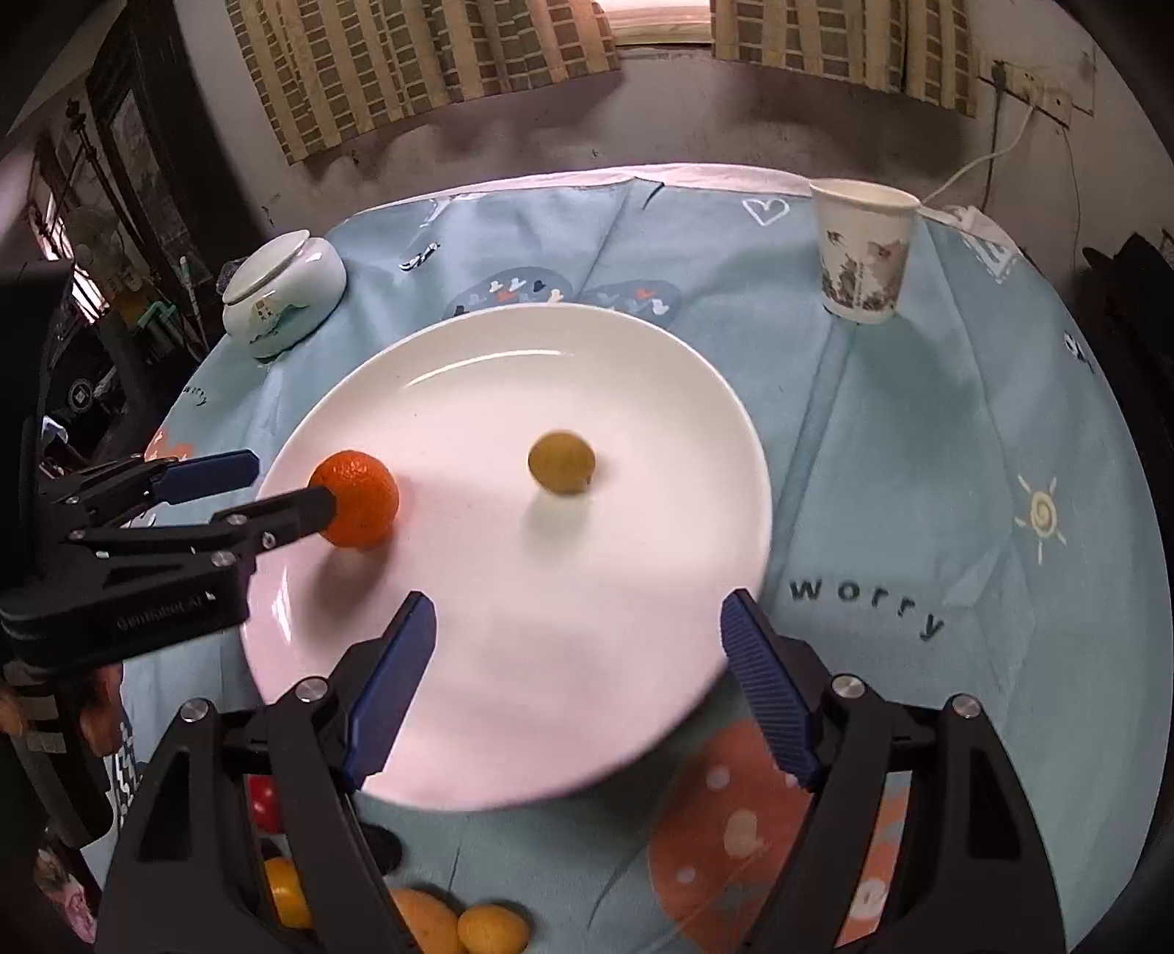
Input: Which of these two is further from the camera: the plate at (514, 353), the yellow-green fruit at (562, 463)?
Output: The plate.
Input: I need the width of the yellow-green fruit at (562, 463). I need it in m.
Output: Roughly 0.030 meters.
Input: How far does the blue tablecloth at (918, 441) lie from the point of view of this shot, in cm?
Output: Roughly 18.0 centimeters.
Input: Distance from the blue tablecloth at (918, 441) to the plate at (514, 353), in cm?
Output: Roughly 22.5 centimeters.
